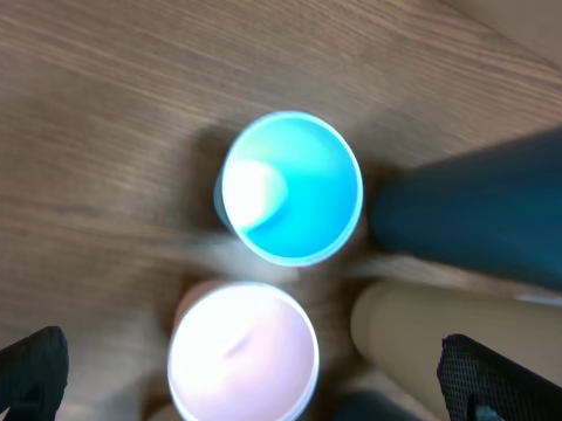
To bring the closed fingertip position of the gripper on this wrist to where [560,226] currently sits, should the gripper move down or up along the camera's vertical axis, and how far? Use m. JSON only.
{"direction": "up", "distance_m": 0.028}

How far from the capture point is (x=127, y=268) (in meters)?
0.24

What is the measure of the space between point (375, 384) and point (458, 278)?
11.4 cm

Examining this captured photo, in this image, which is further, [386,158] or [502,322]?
[386,158]

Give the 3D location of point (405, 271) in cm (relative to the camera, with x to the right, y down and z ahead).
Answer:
(10.1, 5.0, 31.6)

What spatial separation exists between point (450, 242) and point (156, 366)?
0.20 m

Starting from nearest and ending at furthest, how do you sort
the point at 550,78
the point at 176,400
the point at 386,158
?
the point at 176,400 → the point at 386,158 → the point at 550,78

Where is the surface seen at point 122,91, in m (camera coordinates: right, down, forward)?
(-0.106, -0.079, 0.246)

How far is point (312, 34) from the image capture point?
0.960ft

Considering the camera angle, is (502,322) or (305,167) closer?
(502,322)

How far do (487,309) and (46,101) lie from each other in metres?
0.28

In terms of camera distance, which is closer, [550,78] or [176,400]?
[176,400]

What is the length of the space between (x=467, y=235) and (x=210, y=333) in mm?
145

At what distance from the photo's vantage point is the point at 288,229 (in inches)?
9.89

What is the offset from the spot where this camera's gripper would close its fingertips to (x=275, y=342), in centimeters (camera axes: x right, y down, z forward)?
(0.5, 3.2, 9.5)

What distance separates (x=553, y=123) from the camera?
1.226 feet

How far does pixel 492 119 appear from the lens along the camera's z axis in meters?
0.35

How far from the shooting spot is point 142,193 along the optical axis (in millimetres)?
249

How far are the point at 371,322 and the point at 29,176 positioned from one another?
247 mm

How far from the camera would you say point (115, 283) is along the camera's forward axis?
24.2cm

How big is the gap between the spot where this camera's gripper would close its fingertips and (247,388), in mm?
106

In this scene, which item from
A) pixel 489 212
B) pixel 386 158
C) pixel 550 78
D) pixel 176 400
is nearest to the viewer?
pixel 176 400

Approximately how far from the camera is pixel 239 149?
0.19 meters

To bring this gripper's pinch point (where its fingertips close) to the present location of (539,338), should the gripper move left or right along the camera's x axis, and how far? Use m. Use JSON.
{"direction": "right", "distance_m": 0.116}

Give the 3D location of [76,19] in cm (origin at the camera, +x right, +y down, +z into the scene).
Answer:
(-13.3, -12.5, 23.7)

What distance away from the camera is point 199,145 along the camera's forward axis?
0.26 metres

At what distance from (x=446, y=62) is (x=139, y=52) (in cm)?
25.1
